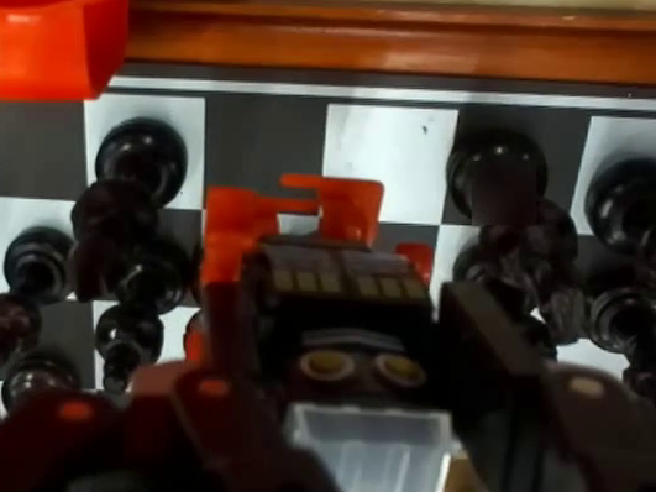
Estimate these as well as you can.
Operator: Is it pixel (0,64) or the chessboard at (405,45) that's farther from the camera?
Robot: chessboard at (405,45)
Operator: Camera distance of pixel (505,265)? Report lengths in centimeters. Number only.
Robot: 25.1
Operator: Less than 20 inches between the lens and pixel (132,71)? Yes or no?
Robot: Yes
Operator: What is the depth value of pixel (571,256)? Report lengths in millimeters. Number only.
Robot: 235
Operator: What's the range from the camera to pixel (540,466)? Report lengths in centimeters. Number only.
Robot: 13.4
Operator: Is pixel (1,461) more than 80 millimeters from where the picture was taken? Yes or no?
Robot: Yes
